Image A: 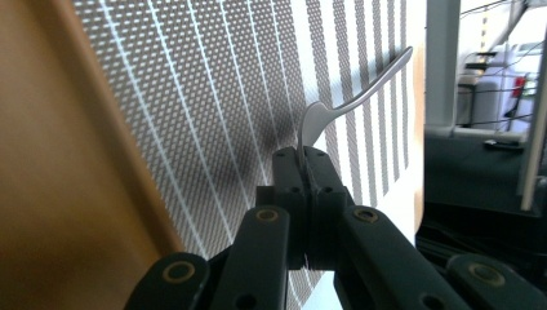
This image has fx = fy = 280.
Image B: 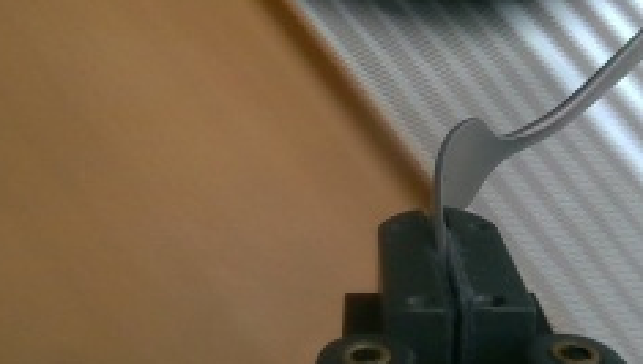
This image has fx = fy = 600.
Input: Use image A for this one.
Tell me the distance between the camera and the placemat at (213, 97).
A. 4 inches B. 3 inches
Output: A.
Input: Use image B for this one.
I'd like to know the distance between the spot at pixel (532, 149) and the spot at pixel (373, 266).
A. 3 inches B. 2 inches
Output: A.
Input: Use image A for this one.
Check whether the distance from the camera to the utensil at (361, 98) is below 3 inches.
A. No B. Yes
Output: A.
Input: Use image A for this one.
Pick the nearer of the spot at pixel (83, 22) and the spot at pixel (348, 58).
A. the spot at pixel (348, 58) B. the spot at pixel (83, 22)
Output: B.
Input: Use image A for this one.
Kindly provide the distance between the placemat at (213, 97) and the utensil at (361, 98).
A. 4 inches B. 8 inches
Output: A.
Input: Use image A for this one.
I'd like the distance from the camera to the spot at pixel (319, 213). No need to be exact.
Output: 3 inches
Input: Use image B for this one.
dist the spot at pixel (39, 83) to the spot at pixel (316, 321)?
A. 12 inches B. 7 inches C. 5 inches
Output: C.
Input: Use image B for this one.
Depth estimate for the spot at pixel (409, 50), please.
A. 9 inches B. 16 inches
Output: A.
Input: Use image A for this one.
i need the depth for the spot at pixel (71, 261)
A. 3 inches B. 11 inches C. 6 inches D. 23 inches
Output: A.
